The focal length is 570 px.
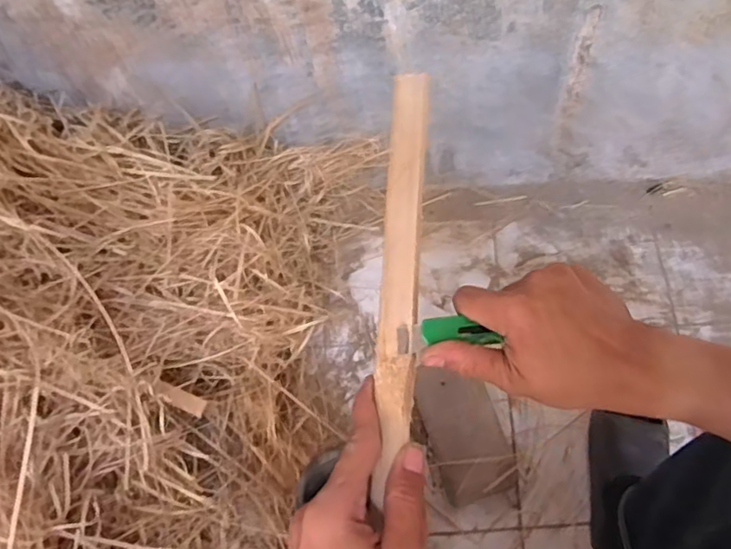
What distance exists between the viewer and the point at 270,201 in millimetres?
948

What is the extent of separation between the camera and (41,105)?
88.3 cm

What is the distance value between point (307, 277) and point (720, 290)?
0.699 metres

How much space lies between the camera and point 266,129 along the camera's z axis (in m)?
0.942

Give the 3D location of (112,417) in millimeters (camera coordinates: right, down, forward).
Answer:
(-285, 168, 746)

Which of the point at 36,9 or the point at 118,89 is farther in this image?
the point at 118,89

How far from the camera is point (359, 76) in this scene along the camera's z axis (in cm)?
85.2

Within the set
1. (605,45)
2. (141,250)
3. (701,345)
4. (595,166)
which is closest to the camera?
(701,345)

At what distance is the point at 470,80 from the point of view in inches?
32.76

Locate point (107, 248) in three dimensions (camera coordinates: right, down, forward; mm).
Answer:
(-325, -35, 834)

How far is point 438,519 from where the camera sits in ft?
2.706

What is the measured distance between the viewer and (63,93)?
0.914 meters

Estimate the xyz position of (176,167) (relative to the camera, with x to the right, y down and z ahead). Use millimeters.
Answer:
(-254, -151, 874)

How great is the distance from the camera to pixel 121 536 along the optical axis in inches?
30.24

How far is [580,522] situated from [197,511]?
52.3cm

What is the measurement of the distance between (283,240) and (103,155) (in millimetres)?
259

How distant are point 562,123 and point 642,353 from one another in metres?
0.656

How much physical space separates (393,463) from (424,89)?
249mm

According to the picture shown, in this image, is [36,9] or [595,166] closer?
[36,9]

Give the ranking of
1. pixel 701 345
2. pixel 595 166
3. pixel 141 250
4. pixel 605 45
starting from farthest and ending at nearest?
pixel 595 166, pixel 141 250, pixel 605 45, pixel 701 345

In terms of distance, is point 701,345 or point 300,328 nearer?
point 701,345

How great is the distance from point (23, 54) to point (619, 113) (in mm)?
847

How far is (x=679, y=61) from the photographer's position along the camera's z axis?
0.764 meters
